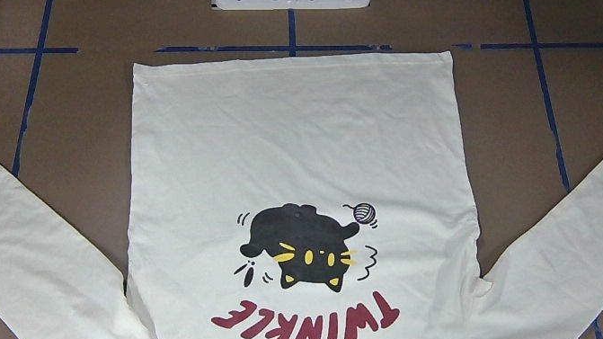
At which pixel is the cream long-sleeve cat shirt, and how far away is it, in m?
(311, 325), 0.811 m
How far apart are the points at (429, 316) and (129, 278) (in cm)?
39.8
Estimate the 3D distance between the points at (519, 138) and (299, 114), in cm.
33.9
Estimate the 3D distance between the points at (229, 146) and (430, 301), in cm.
36.7
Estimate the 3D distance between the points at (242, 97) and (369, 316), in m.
0.390
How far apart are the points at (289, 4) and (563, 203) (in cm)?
53.6
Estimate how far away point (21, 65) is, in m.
0.962
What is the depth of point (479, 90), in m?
0.981
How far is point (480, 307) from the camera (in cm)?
81.6
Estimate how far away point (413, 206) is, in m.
0.886
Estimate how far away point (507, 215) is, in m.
0.891
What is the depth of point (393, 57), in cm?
99.8
